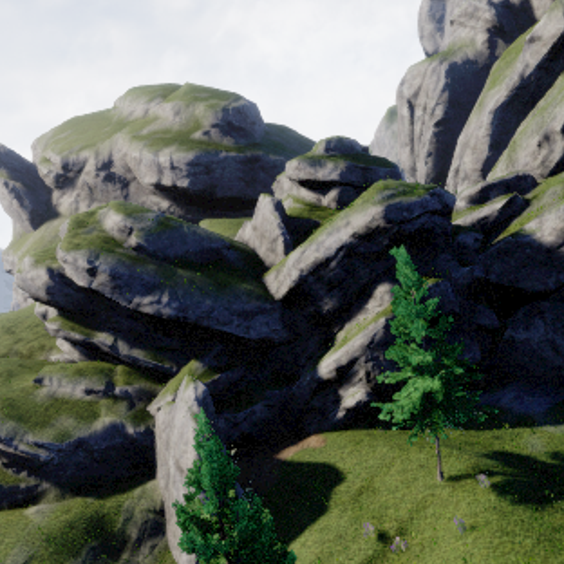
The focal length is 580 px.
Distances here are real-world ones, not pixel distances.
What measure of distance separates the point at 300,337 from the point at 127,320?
36.5 feet

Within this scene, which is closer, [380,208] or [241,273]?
[380,208]

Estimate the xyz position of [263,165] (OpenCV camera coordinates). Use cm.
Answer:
(-186, -1251, 6076)

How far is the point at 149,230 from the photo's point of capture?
37.5 meters

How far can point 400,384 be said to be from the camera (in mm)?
32191

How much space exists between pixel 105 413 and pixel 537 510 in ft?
78.5

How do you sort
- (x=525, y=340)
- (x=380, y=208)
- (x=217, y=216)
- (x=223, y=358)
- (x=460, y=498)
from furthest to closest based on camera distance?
(x=217, y=216), (x=223, y=358), (x=525, y=340), (x=380, y=208), (x=460, y=498)

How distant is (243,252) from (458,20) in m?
51.6

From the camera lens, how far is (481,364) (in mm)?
36492

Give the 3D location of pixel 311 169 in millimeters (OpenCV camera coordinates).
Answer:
(2255, -8331, 41496)

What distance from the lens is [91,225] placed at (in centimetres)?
3910

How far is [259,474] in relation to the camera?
3257cm

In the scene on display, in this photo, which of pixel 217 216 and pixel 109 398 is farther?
pixel 217 216

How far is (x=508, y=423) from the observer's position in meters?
31.2

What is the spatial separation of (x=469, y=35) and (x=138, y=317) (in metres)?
56.3

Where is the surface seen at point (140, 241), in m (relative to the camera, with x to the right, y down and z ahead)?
(-8.67, -2.68, 36.78)

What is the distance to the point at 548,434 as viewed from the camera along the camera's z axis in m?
28.8

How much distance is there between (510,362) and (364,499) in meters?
14.6

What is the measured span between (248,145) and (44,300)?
30.0 metres

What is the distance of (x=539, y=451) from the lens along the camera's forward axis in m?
26.9

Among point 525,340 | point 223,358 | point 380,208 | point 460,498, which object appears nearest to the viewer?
point 460,498

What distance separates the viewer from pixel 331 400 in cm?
3428

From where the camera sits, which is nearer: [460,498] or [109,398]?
[460,498]
